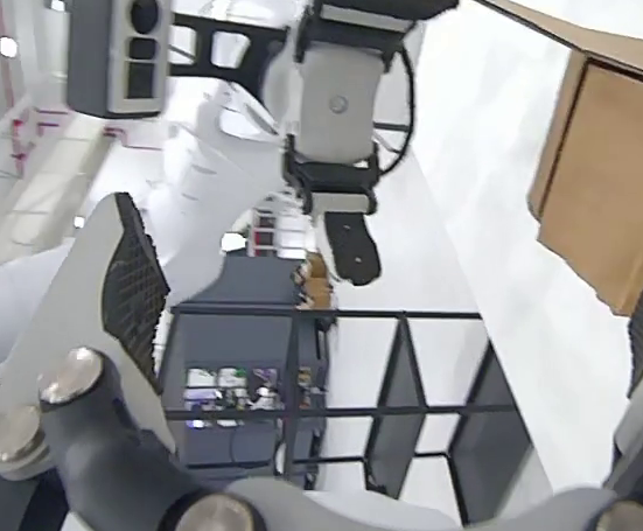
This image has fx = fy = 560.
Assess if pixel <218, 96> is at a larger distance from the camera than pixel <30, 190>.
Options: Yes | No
No
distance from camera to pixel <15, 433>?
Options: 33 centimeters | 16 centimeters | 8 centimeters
8 centimeters
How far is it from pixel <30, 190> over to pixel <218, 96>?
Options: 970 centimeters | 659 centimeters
659 centimeters
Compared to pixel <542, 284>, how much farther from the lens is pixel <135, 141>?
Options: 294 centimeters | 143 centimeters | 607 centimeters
607 centimeters
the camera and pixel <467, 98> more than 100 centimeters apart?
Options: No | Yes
No
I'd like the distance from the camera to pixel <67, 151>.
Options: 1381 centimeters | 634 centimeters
634 centimeters
